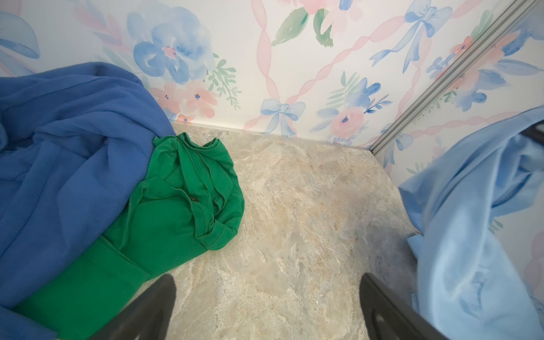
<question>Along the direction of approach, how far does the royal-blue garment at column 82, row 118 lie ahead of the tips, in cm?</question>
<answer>22.2 cm</answer>
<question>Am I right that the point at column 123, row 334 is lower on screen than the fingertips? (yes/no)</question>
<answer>yes</answer>
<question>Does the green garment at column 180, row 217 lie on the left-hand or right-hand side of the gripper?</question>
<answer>left</answer>
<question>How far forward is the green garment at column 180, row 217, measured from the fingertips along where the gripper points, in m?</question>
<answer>0.181 m</answer>
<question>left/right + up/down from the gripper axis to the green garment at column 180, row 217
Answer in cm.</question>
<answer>left: 13.6 cm; down: 10.7 cm</answer>
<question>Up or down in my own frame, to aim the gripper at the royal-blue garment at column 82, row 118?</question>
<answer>up</answer>
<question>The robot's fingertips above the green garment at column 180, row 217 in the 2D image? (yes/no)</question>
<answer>no</answer>
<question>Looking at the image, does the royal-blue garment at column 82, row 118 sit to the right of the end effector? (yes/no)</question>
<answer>no</answer>
